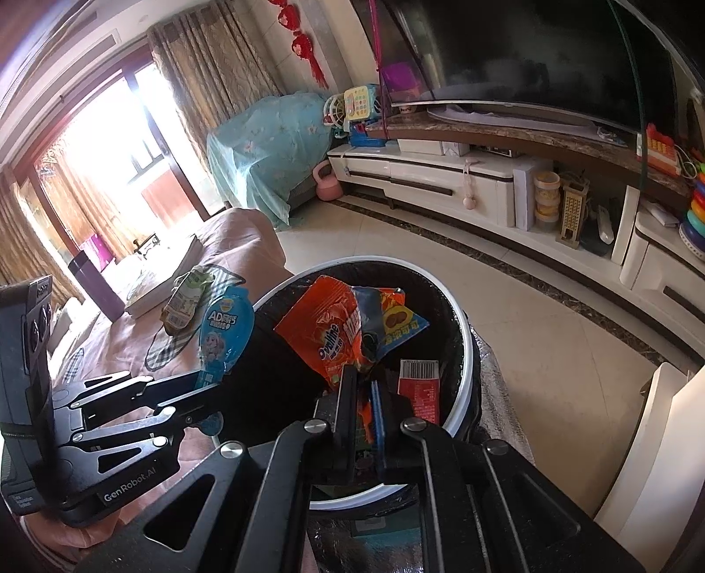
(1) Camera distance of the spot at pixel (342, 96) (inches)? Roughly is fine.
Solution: 49 in.
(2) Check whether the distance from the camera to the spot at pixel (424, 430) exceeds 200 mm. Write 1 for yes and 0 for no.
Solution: 0
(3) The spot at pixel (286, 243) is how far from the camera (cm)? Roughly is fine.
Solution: 146 cm.
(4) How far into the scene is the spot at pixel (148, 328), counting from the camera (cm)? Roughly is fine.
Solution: 36 cm.
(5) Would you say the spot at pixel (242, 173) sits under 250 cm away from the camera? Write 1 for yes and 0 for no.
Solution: 1
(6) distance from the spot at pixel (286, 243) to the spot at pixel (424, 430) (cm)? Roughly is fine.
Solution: 150 cm.
